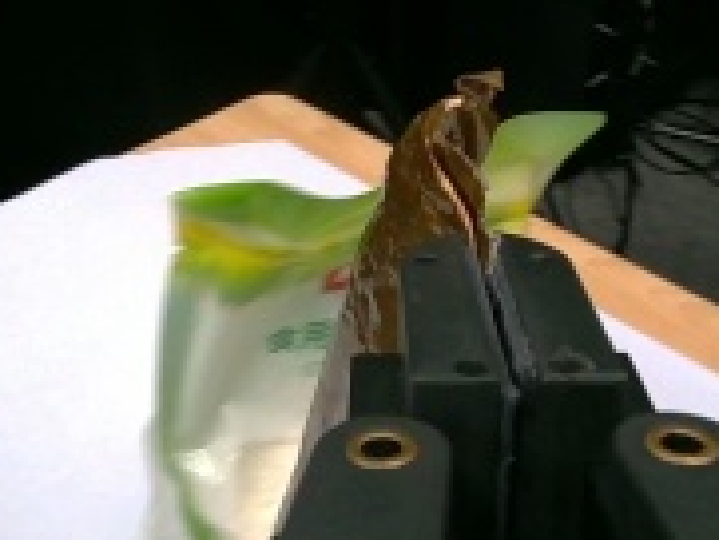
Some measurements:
Find a green bag. Give the pixel, then the depth in inches. Answer unknown if you can't see it. Answer: x=240, y=367, 11.3 inches
What's the distance to the point at x=498, y=29 from the camera position? Answer in inches. Answer: It's 67.1 inches away.
Camera distance of the point at x=474, y=268? Answer in inches. Answer: 4.1 inches, roughly.
